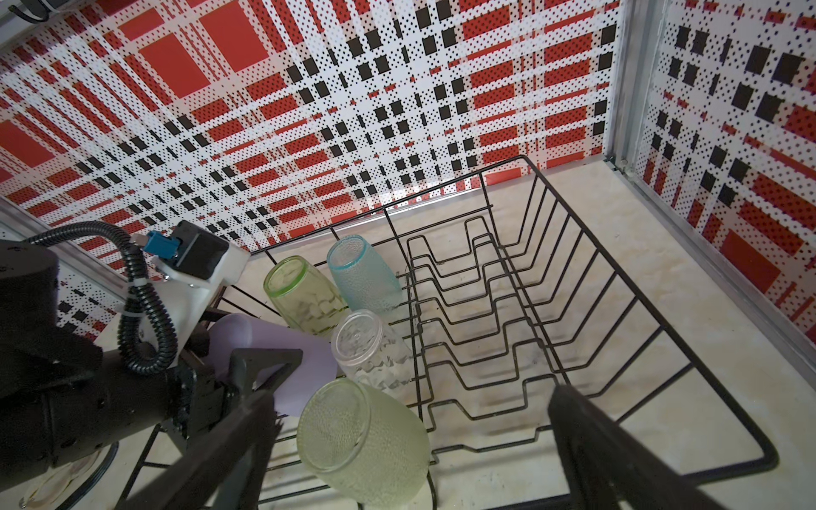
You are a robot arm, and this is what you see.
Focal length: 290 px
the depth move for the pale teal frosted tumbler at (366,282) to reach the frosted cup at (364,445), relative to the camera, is closer
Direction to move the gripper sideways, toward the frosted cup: left.
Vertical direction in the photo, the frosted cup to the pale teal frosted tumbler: up.
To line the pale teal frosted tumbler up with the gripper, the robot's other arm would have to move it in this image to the right.
